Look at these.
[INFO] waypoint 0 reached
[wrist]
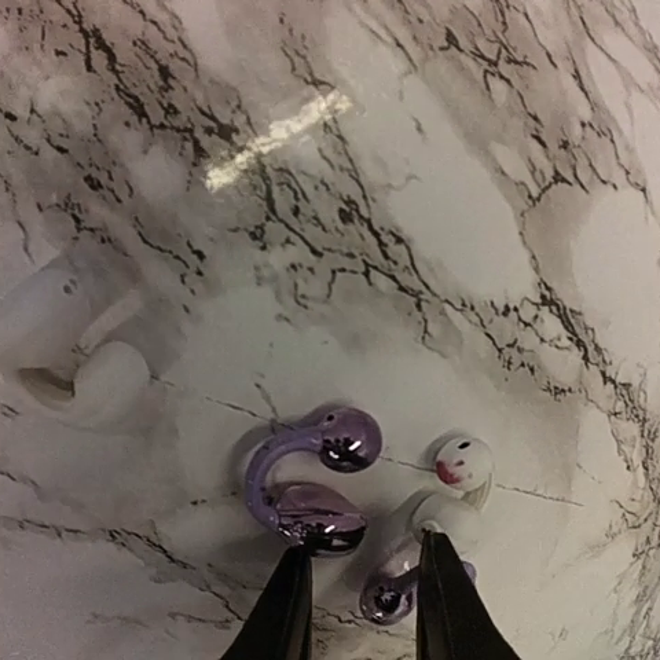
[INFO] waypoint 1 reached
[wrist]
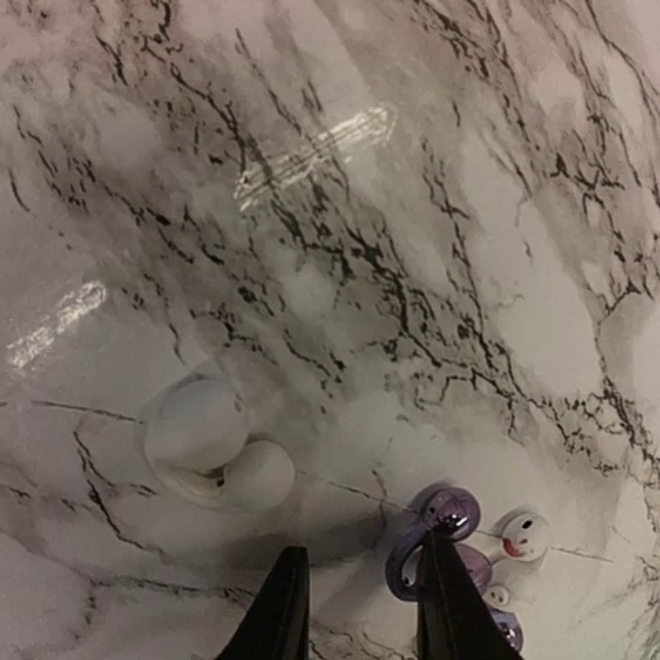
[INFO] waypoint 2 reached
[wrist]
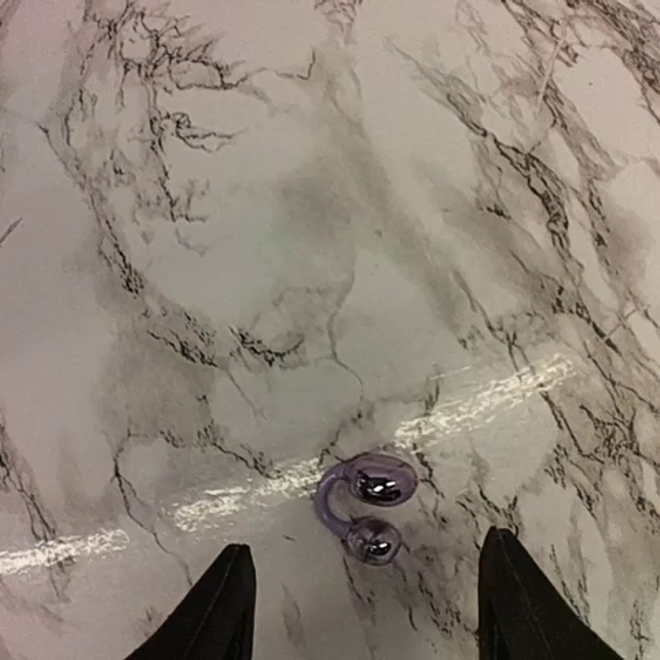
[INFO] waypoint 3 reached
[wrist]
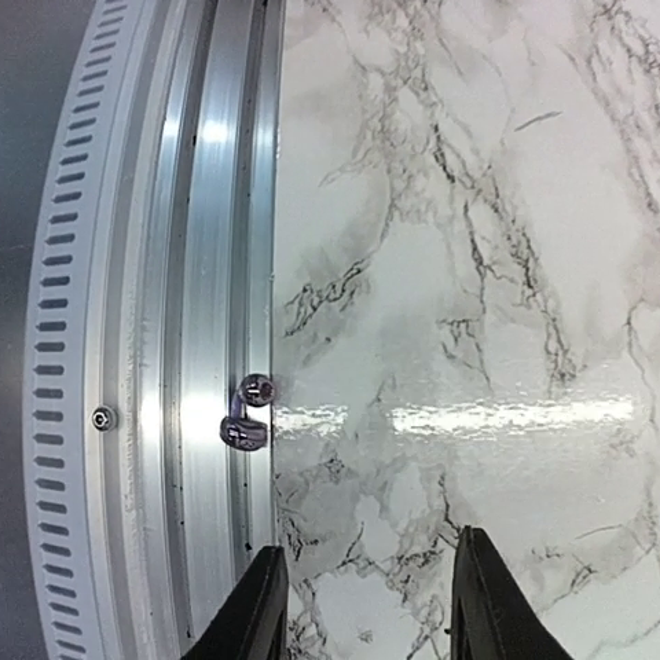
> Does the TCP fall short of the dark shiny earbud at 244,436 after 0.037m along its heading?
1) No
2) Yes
2)
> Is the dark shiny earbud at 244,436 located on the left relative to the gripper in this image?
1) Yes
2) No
1)
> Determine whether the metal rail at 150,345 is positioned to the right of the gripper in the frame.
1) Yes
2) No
2)
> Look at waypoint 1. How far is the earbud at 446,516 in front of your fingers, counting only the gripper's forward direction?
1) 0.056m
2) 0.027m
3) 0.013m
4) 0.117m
3)
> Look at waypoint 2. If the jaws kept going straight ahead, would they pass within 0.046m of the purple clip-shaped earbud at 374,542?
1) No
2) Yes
2)
